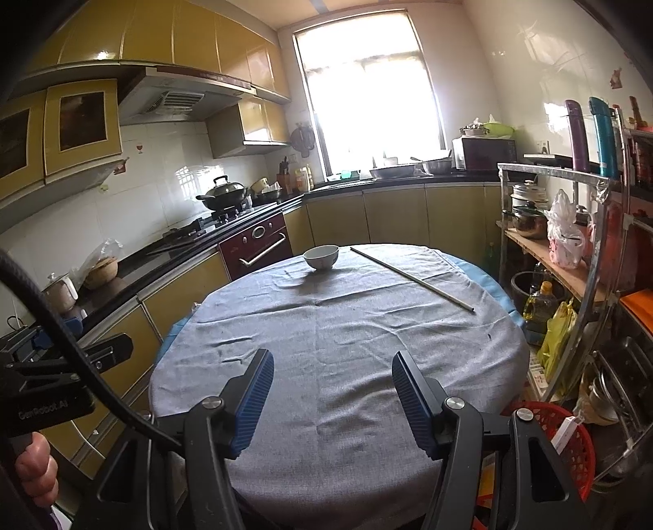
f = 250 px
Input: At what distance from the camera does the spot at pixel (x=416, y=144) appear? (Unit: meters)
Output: 1.871
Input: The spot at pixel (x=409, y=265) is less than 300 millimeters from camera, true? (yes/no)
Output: no
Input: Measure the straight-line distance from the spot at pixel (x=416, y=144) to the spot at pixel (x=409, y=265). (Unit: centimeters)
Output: 177.0
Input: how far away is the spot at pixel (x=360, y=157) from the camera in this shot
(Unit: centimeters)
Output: 206.2
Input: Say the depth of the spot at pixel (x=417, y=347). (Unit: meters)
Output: 0.402
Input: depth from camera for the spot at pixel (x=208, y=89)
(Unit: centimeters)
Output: 92.9
